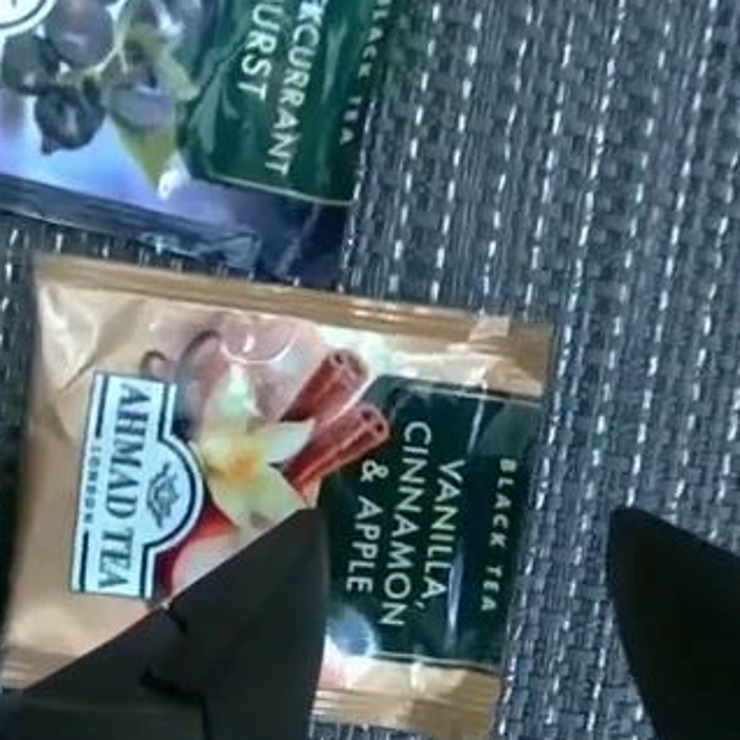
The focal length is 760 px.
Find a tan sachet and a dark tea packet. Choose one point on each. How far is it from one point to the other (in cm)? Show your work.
Tan sachet: pixel (243, 403), depth ≈ 11.5 cm
Dark tea packet: pixel (129, 112), depth ≈ 11.5 cm
Offset in the image plane ≈ 4.8 cm
Depth offset = 11.5 − 11.5 = 0.0 cm
Straight-line distance = √(offset in the image plane² + depth offset²) = √(4.8² + 0.0²) = 4.8 cm
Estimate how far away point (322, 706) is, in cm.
11.8
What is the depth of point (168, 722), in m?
0.052
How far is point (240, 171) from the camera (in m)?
0.116
